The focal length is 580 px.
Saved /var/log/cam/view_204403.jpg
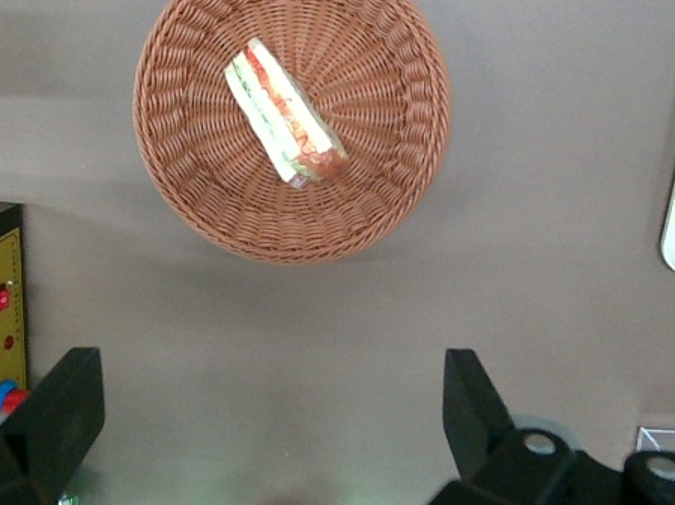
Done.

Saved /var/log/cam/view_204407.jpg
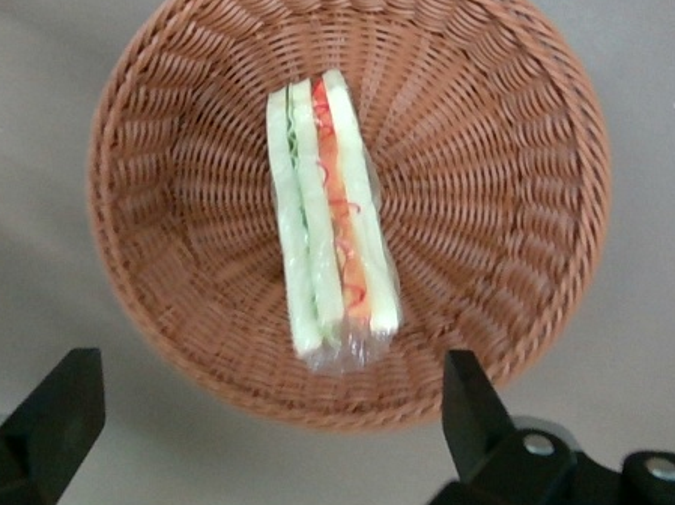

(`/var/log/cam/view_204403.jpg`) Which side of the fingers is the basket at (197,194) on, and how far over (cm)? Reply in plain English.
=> Looks like 10.8 centimetres to the left.
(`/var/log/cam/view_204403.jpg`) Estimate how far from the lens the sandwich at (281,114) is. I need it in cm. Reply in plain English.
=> Estimated at 49.7 centimetres.
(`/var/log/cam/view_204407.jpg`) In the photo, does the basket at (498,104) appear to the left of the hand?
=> Nope.
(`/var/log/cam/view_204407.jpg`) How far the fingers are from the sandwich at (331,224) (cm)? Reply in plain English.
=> The fingertips are 12.7 centimetres from the sandwich at (331,224).
